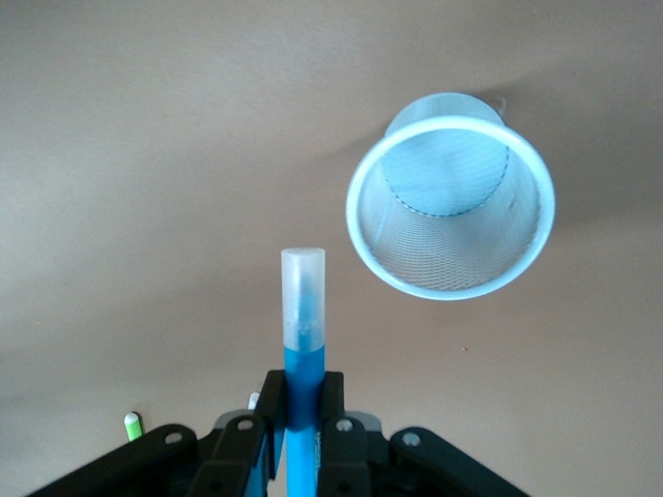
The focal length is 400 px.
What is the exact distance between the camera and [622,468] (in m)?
0.35

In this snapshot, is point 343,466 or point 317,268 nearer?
point 343,466

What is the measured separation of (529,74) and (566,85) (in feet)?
0.07

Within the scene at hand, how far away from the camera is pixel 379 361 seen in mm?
363

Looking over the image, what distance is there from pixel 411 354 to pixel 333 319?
7.5 cm

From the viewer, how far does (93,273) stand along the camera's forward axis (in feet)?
1.30

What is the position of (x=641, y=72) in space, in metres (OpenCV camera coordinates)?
(0.166, -0.095, 0.214)

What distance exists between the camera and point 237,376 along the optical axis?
421mm

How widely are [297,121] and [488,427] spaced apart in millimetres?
318

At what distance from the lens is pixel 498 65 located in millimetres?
228

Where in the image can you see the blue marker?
(305, 311)

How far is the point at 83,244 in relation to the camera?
382 millimetres

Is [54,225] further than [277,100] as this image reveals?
Yes

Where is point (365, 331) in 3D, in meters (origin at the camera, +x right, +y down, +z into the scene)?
(0.027, 0.071, 0.349)

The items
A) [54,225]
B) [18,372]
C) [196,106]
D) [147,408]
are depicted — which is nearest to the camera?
[196,106]

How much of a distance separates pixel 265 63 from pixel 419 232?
14.8 centimetres

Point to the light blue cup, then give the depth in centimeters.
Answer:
[451, 207], 27.1 centimeters

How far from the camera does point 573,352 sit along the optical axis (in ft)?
1.01

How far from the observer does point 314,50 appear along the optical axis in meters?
0.25
